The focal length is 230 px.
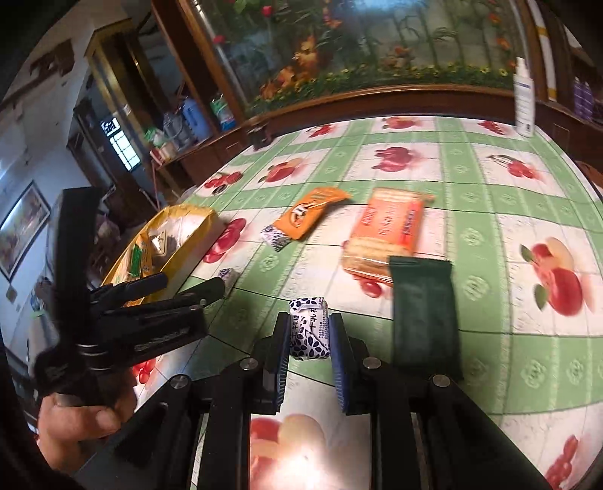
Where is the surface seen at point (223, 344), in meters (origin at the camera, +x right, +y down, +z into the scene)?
(-0.078, 0.079, 0.196)

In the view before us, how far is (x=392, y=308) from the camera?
0.498 feet

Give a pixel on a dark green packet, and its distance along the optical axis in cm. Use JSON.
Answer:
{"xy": [424, 313], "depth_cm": 13.9}

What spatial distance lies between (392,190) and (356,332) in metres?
0.153

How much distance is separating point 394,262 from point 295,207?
0.161m

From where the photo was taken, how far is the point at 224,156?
140.1 centimetres

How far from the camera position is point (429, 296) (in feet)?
0.471

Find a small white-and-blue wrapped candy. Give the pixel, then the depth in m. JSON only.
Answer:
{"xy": [309, 334], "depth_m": 0.113}

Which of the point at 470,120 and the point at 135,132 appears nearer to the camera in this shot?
the point at 470,120

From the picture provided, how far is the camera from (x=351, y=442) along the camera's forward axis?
0.365 feet

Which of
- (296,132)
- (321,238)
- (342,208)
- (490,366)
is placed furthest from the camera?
(296,132)

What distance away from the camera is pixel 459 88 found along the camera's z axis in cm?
68.0

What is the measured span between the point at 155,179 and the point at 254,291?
2373 mm

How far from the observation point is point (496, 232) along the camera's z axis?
17.1 cm

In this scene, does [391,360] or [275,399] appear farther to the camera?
[391,360]

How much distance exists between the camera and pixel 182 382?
6.3 cm

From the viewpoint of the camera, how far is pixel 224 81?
1.078 meters

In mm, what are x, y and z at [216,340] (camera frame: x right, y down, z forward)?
(-88, 78, 202)

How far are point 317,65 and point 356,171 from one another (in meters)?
1.075
